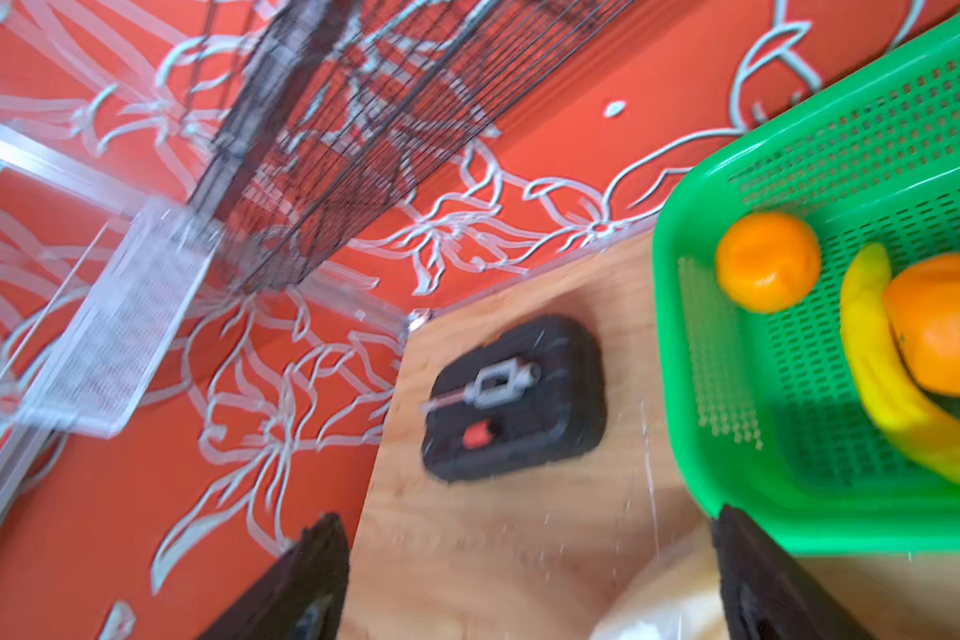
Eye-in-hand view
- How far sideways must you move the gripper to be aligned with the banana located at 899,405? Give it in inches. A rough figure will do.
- Right by 9 in.
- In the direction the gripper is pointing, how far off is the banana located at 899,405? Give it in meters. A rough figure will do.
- 0.13 m.
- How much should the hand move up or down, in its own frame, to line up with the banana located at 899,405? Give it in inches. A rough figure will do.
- Down by 3 in.
